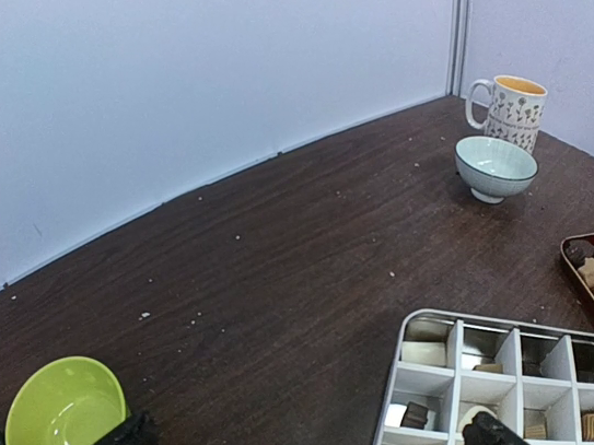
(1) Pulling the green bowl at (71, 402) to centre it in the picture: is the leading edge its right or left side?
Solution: right
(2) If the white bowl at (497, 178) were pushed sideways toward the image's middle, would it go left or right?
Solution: left
